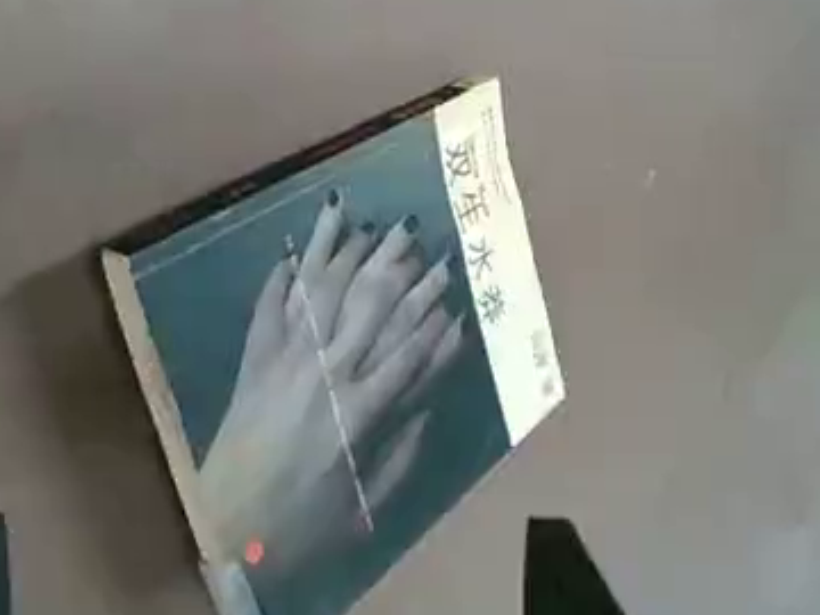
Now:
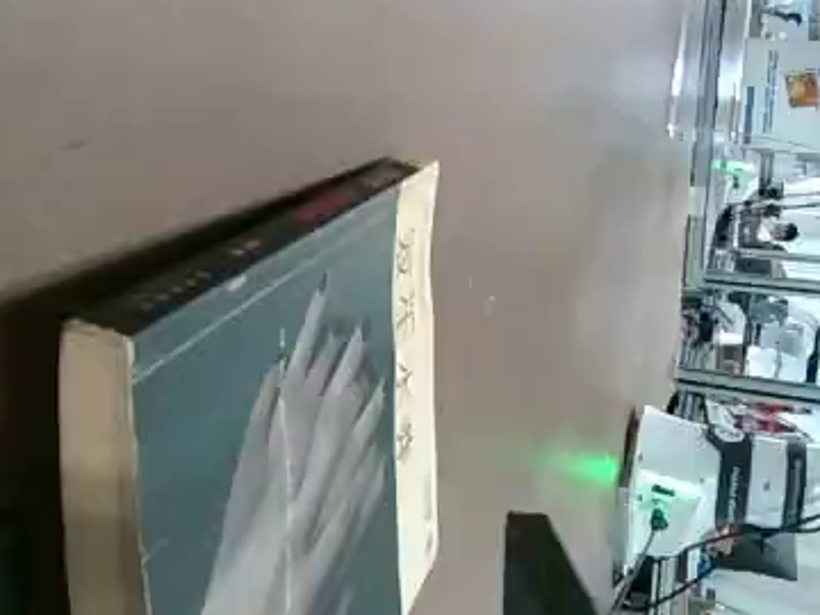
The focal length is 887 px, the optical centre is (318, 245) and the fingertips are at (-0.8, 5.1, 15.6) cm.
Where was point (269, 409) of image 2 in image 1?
[283, 289]
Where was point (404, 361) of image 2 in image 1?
[477, 242]
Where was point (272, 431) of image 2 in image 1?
[289, 302]
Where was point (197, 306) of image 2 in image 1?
[179, 236]
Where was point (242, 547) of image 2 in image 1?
[267, 374]
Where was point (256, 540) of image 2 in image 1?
[284, 370]
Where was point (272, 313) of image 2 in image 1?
[273, 226]
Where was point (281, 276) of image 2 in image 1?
[278, 201]
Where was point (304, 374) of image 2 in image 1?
[325, 262]
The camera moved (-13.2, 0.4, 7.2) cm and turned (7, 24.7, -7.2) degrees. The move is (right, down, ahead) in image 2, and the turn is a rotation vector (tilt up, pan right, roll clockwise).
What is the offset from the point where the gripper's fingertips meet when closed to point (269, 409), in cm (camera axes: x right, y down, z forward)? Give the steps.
Match in image 1: (283, 289)
Lens distortion: small
With the camera's turn undone = (283, 289) rotated by (-7, -24.7, 7.2) degrees = (-150, 381)
Shift in x = -150 - 269 = -419 px
Pixels from centre = -150 - 318 = -468 px
Depth = (focal length · move right - pixels from centre · move ahead) / shift = (887 · (-13.2) - (-468) · 7.2) / (-419) = (-11708.4 - (-3369.6)) / (-419) = -8338.8 / (-419) = 19.9 cm
Right of the camera = (x - centre x) · depth / focal length = (269 - 318) · 19.9 / 887 = -1.1 cm
Down from the camera = (y - centre y) · depth / focal length = (409 - 245) · 19.9 / 887 = 3.7 cm
From the fingertips = (right, down, depth) - fingertips = (-1.1, 3.7, 19.9) - (-0.8, 5.1, 15.6) = (-0.3, -1.4, 4.3) cm
Between the fingers? no
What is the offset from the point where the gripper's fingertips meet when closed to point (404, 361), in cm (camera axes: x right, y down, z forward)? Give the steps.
Match in image 1: (477, 242)
Lens distortion: small
With the camera's turn undone = (477, 242) rotated by (-7, -24.7, 7.2) degrees = (80, 349)
Shift in x = 80 - 404 = -324 px
Pixels from centre = 80 - 318 = -238 px
Depth = (focal length · move right - pixels from centre · move ahead) / shift = (887 · (-13.2) - (-238) · 7.2) / (-324) = (-11708.4 - (-1713.6)) / (-324) = -9994.8 / (-324) = 30.8 cm
Right of the camera = (x - centre x) · depth / focal length = (404 - 318) · 30.8 / 887 = 3.0 cm
Down from the camera = (y - centre y) · depth / focal length = (361 - 245) · 30.8 / 887 = 4.0 cm
From the fingertips = (right, down, depth) - fingertips = (3.0, 4.0, 30.8) - (-0.8, 5.1, 15.6) = (3.8, -1.1, 15.2) cm
Between the fingers? no
